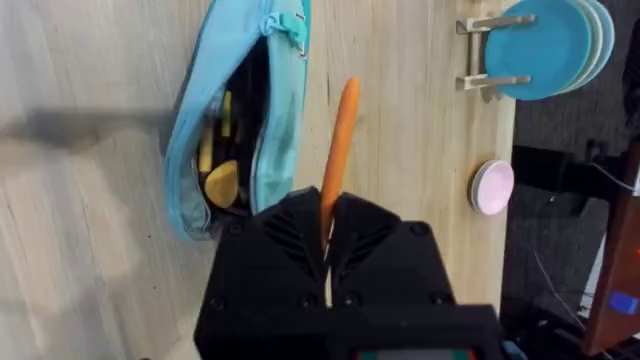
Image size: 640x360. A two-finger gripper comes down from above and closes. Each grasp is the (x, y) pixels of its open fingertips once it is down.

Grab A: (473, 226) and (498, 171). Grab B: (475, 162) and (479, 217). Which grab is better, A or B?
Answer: B

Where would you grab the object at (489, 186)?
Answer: [[477, 215], [494, 155]]

